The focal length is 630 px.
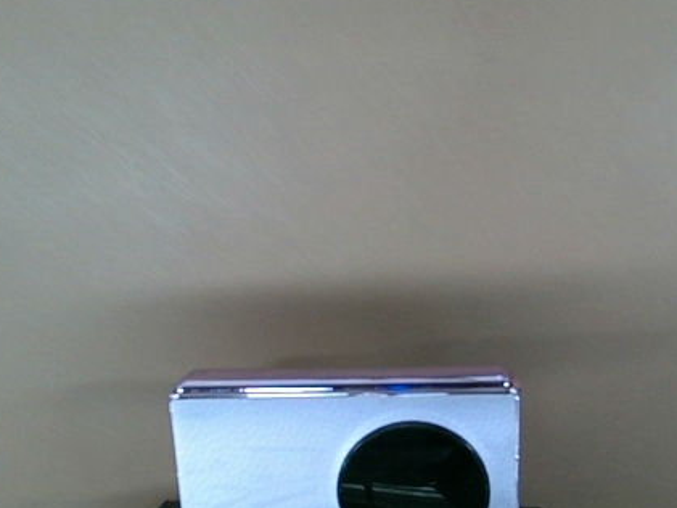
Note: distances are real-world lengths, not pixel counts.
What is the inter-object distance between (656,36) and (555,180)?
0.185 feet

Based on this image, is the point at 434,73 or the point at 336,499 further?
the point at 434,73

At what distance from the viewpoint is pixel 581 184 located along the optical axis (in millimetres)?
191

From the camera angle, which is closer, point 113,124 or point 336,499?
point 336,499

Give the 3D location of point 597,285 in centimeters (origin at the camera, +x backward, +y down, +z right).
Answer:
(-19.3, 1.0, 8.3)

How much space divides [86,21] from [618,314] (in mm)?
180

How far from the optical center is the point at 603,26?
19.0 cm

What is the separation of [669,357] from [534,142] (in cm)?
8.5

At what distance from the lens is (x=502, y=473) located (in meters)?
0.12

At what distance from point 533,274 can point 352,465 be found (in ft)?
0.31

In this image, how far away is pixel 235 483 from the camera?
0.13 meters

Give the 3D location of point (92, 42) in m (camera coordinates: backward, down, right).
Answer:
(-0.180, -0.058, -0.067)

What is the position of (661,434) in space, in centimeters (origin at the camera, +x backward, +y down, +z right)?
(-19.7, 6.1, 10.8)

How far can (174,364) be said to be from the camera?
18.5cm

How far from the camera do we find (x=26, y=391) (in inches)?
7.15

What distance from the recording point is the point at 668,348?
19.5cm

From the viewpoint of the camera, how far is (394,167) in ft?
0.61

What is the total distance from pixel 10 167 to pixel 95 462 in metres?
0.09

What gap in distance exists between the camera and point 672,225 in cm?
19.4

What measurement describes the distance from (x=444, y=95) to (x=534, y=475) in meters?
0.12
